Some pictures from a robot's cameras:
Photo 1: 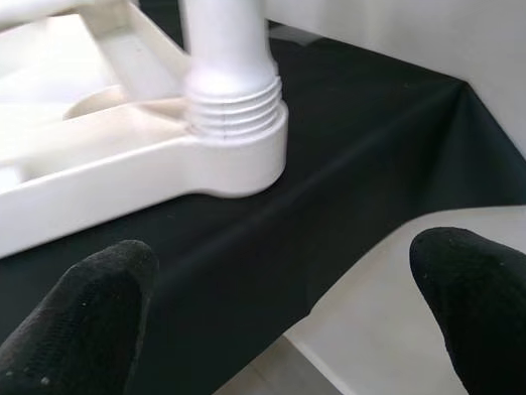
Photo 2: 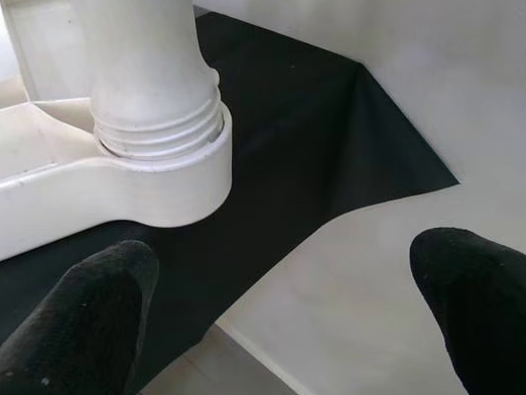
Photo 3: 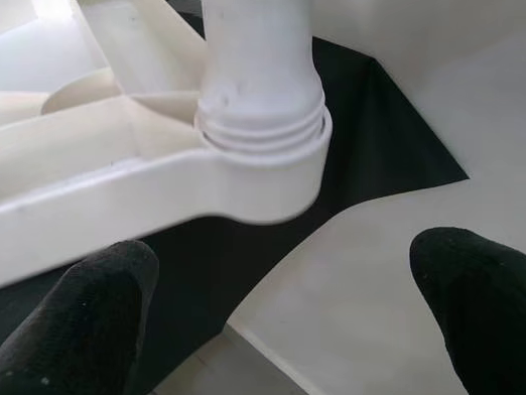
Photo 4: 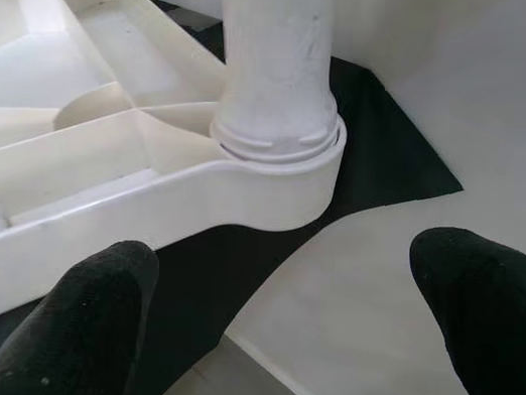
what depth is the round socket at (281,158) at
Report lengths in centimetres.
18.4

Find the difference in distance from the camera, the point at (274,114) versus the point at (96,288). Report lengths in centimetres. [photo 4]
10.3

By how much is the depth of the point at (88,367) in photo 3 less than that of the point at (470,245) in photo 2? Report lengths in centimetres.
2.2

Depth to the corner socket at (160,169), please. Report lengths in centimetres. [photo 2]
19.7

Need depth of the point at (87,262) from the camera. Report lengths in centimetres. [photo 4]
8.0

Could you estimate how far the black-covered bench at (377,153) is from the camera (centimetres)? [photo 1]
33.6

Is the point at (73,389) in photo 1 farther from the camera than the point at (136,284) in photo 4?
No

